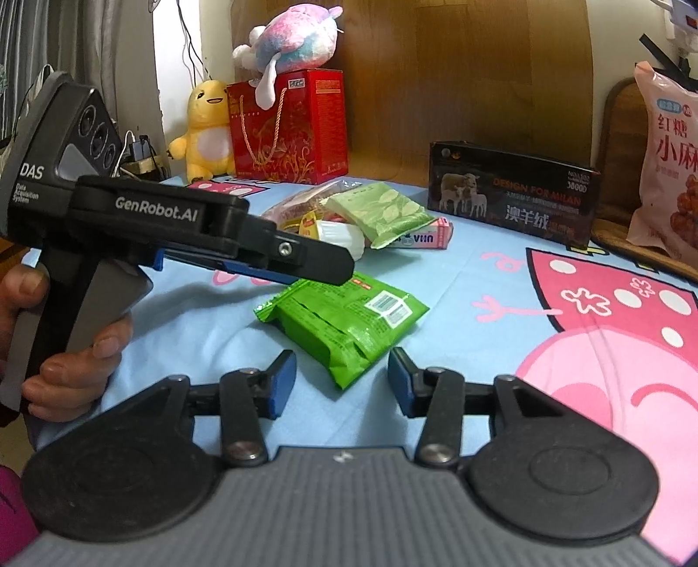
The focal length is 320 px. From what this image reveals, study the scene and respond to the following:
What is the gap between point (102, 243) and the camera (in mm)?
123

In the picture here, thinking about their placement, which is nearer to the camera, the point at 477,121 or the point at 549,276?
the point at 549,276

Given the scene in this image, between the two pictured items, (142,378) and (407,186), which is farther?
(407,186)

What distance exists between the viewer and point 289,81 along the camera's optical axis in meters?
0.450

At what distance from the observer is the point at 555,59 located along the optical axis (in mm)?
279

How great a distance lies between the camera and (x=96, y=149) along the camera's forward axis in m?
0.139

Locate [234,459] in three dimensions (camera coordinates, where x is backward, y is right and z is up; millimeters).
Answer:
(-54, -21, -35)

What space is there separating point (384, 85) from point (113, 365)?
1.743ft

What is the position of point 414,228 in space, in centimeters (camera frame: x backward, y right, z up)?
(-24.4, 5.6, 4.0)

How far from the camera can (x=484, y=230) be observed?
31.7 cm

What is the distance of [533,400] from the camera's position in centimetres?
7.3

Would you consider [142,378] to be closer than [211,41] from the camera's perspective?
Yes

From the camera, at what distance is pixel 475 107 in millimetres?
400

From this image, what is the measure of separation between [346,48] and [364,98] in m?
0.105

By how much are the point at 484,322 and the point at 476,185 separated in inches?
8.10

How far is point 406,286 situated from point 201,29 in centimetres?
92.0

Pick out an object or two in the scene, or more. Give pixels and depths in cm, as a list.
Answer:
- plush toy (292, 39): 38.9 cm
- red gift box (289, 127): 49.4 cm
- yellow plush (207, 130): 55.3 cm

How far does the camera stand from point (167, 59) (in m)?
0.611
